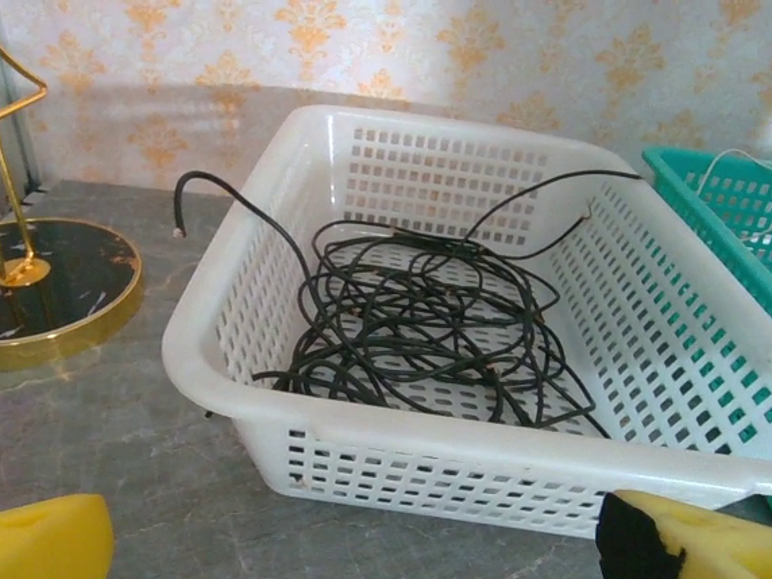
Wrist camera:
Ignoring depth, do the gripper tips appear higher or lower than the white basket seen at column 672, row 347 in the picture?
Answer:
The gripper tips are lower in the picture.
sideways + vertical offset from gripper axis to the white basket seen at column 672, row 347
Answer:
To line the gripper up with the white basket seen at column 672, row 347 in its own frame, it should move 17.6 centimeters to the right and 6.3 centimeters down.
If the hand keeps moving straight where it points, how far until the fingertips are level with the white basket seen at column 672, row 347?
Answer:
Looks like 18.6 centimeters.
